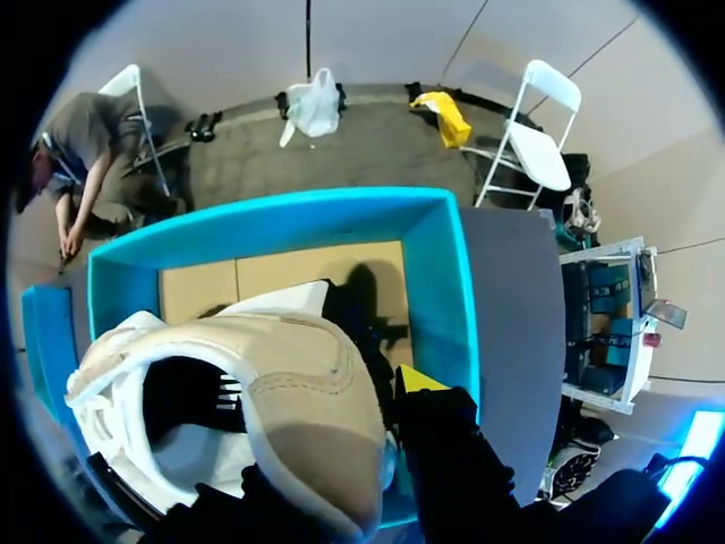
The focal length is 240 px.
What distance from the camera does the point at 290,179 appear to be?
3.469 feet

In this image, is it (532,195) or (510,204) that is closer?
(532,195)

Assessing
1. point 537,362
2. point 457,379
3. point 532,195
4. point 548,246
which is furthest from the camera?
point 532,195

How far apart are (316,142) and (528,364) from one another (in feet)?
4.300

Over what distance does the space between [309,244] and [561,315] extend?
0.448 meters

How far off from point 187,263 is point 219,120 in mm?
1456

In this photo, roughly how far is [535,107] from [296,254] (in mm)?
2097

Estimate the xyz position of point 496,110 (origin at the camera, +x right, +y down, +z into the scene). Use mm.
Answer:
(949, -1354, 1394)

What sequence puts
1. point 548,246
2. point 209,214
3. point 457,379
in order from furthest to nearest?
point 548,246, point 457,379, point 209,214

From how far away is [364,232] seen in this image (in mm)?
248

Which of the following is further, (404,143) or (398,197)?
(404,143)

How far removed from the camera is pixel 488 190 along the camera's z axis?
1.264 m

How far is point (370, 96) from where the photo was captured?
47.05 inches

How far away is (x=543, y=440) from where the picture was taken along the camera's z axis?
12.78 inches

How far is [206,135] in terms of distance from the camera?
0.949 m

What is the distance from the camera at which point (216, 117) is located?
0.970m

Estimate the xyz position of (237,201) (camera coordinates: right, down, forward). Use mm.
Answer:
(-708, -388, 999)

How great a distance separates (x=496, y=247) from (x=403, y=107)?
1378 mm

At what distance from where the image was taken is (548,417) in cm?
33.1

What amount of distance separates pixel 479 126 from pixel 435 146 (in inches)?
19.72

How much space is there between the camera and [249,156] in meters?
1.032

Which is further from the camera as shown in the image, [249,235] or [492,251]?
[492,251]

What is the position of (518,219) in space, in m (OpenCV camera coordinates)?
(0.240, -0.102, 0.352)
